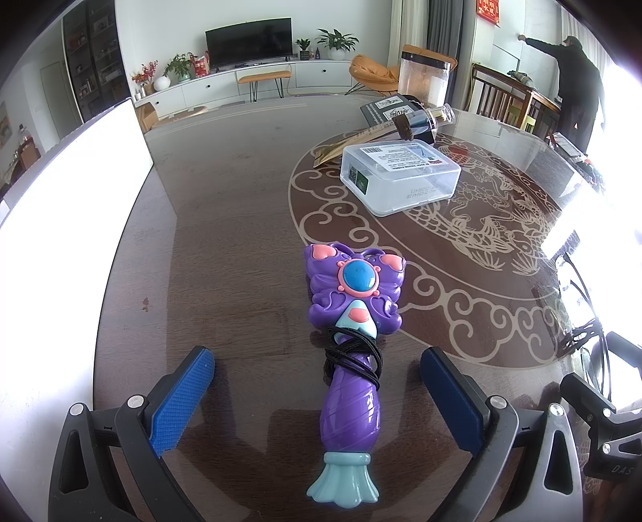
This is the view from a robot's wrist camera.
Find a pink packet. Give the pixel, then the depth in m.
No pink packet visible
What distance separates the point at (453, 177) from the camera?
0.167 metres
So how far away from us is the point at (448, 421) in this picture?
0.073 metres
